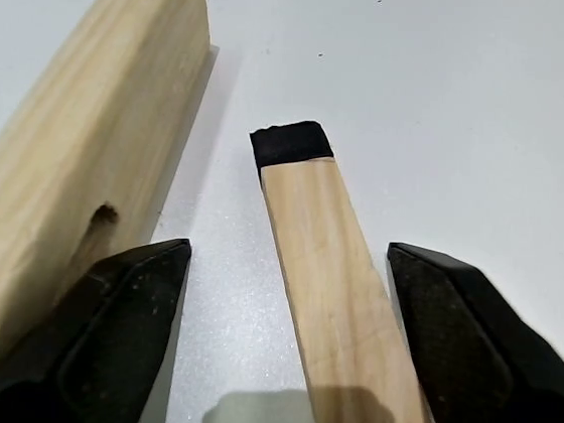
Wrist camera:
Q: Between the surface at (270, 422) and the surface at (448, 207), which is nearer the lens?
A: Closer: the surface at (270, 422)
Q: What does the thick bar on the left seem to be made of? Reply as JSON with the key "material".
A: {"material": "wood"}
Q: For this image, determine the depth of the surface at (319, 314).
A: Roughly 7.5 centimetres.
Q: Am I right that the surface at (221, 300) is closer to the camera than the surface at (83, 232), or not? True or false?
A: false
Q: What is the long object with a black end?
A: It is a strip of light wood with a black-covered tip.
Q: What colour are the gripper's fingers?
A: The gripper's fingers are black.
